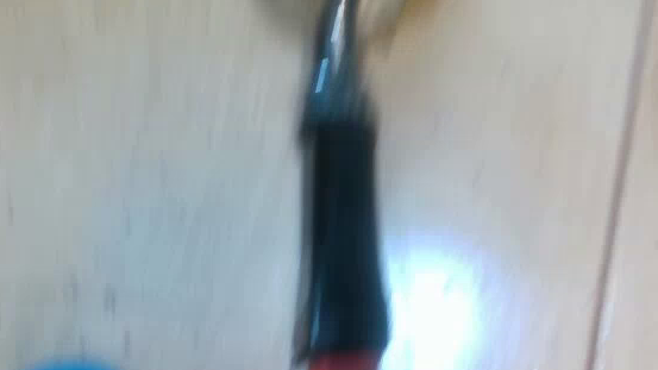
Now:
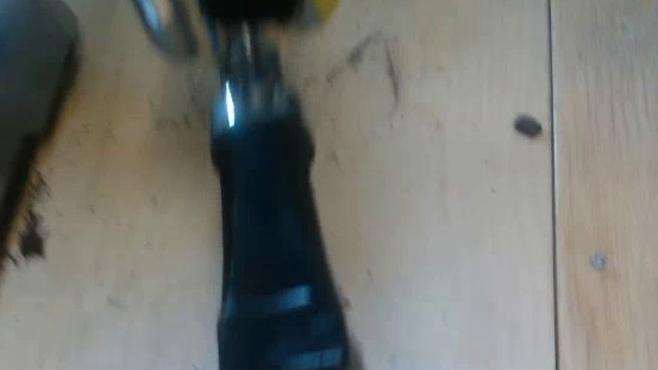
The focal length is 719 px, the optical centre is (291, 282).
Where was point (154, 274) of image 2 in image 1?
[147, 9]
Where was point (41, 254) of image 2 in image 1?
out of view
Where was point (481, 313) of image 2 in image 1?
[536, 87]
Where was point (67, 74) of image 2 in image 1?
out of view
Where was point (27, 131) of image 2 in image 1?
out of view
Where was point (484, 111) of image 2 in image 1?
out of view
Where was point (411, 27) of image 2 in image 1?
out of view
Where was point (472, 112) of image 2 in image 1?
out of view
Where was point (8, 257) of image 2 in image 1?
out of view
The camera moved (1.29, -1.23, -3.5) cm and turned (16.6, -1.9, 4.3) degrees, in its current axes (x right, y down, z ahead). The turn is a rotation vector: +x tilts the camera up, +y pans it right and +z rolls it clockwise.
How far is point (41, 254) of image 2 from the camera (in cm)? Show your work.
Match in image 1: out of view, so can't triangulate
Estimated depth ≈ 32.7 cm
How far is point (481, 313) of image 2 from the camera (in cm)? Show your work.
Match in image 1: (536, 87)
Lens distortion: small
With the camera's turn undone = (536, 87) rotated by (-16.6, 1.9, -4.3) degrees = (546, 281)
Shift in x = 546 - 481 = 65 px
Pixels from centre = 546 - 291 = 255 px
Depth = (focal length * move right - pixels from centre * move ahead) / shift = (719 * 1.29 - 255 * (-3.5)) / 65 = (927.51 - (-892.5)) / 65 = 1820.01 / 65 = 28.0 cm
